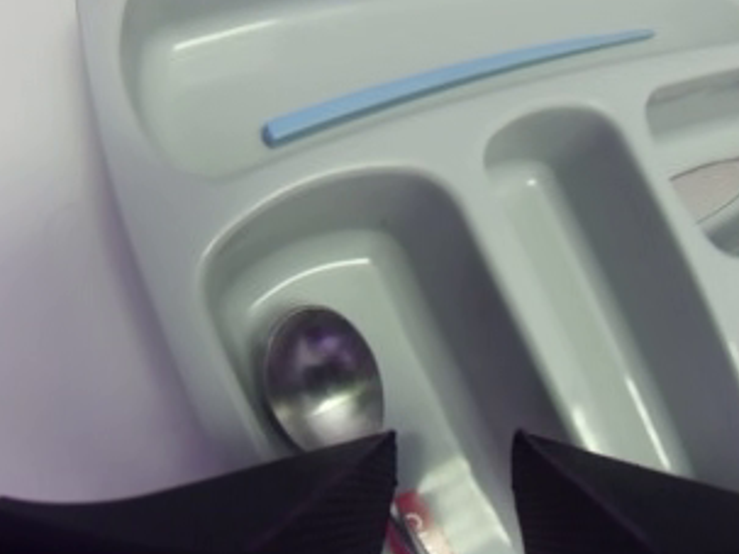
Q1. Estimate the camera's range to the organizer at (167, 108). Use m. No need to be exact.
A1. 0.15 metres

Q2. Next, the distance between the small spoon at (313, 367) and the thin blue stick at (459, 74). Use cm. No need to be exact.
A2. 11 centimetres

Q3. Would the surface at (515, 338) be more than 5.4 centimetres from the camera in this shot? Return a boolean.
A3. True

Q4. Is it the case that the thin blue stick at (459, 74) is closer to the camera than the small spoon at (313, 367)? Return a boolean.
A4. False

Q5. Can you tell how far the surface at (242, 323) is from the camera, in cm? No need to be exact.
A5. 14 centimetres

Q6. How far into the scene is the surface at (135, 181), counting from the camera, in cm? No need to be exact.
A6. 11 centimetres

